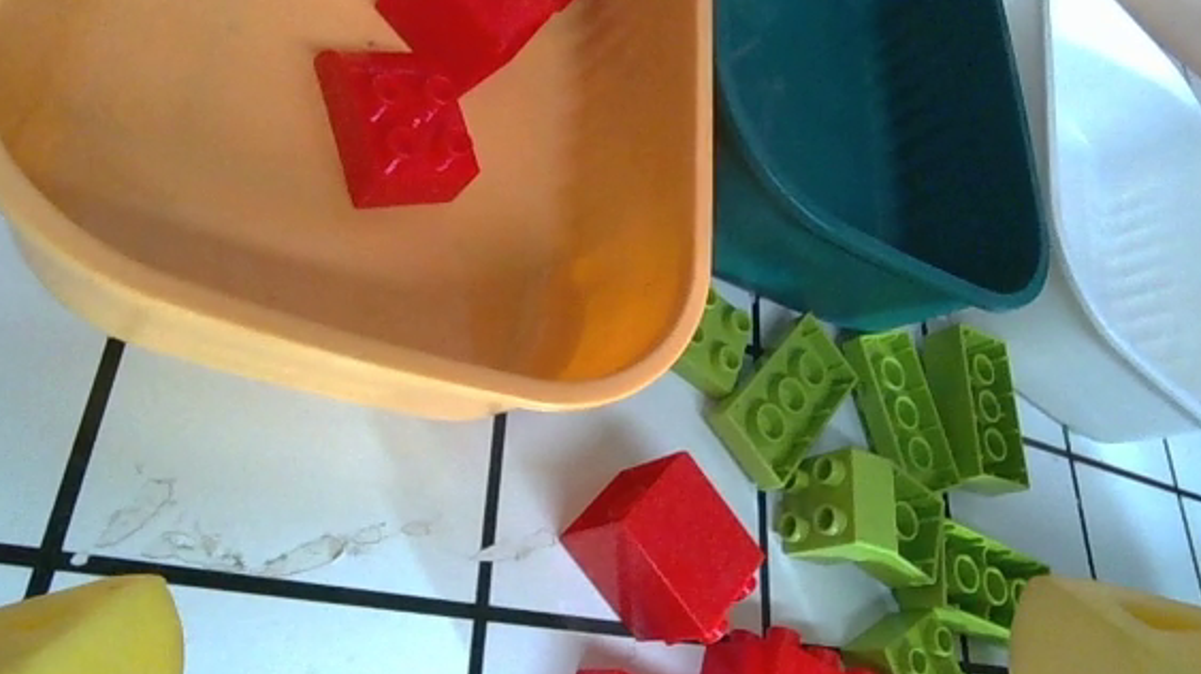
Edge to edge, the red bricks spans 0.043 m.
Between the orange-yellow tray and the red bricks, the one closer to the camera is the orange-yellow tray.
